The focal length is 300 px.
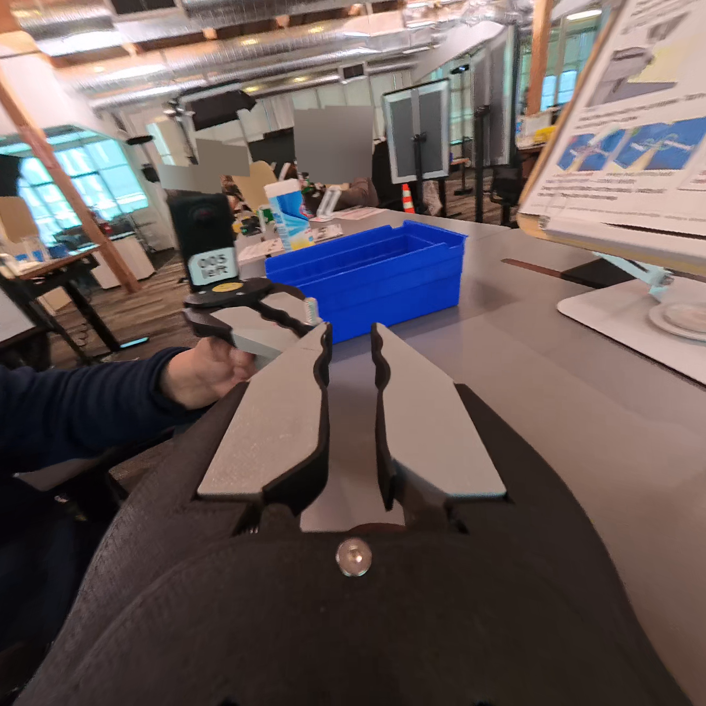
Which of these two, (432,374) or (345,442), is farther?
(345,442)

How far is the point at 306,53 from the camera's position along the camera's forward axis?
16.230 ft

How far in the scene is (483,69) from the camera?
0.897 metres

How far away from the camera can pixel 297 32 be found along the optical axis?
460.0 centimetres

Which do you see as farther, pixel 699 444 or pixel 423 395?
pixel 699 444

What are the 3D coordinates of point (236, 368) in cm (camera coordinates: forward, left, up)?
(26.9, 10.5, -1.4)

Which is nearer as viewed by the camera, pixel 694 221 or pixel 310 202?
pixel 694 221

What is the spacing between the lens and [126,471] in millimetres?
1382

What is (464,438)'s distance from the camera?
76 millimetres

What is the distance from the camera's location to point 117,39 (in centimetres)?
312.0

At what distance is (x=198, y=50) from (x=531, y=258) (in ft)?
20.452

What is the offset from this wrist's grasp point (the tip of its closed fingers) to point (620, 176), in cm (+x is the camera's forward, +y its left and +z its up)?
(11.0, -23.8, 14.2)

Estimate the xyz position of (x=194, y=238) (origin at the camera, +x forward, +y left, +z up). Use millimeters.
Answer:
(242, 130, 94)

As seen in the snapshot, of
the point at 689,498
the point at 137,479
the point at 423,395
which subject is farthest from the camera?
the point at 137,479

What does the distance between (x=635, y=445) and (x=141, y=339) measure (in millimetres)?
3291

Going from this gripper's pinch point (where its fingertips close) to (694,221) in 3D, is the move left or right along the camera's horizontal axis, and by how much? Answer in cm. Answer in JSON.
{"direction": "right", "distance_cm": 24.4}

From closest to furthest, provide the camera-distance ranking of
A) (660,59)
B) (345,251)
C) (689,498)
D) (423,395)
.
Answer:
(423,395)
(689,498)
(660,59)
(345,251)

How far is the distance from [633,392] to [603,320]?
0.122 meters

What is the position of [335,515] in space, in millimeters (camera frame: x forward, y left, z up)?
(221, 13, -121)

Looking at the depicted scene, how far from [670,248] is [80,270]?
2946 mm

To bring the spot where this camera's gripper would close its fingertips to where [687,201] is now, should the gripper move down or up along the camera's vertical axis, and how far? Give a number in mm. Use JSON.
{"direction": "up", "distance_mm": 97}

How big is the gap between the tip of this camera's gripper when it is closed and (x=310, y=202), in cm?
201.0

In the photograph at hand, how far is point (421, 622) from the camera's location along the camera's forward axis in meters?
0.043

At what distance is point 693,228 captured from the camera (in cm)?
21.0

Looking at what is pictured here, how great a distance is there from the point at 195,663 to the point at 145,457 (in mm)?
1803

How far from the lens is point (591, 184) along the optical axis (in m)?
0.286

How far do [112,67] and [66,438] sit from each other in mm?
6312
